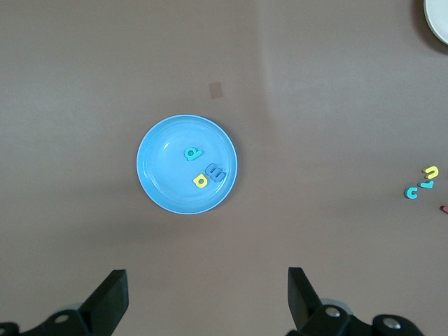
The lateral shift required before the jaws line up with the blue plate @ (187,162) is 7.0 centimeters to the left.
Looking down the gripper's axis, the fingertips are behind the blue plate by 39.6 centimeters.
